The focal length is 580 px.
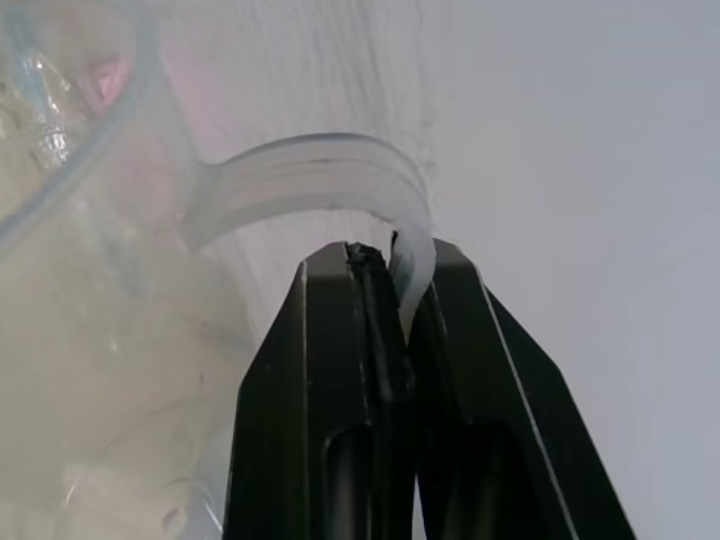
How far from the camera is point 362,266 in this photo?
0.077 meters

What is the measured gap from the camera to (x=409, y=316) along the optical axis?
7.2cm

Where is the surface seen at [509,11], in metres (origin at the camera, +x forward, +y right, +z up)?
(0.486, 0.124, 0.215)

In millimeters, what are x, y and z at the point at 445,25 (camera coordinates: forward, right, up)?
(510, 74, 214)

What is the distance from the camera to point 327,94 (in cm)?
55.7

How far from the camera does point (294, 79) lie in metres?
0.548

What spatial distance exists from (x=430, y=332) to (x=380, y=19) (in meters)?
0.529

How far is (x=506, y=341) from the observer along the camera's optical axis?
0.067 meters

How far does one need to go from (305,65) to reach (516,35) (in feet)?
0.628

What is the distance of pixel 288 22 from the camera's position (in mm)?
531

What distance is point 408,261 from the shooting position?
0.075 meters

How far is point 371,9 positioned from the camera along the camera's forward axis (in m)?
0.536

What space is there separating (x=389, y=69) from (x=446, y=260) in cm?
51.3

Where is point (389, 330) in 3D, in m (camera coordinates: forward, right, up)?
(0.069, 0.003, -0.007)

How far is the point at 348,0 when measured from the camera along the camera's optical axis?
0.532 m
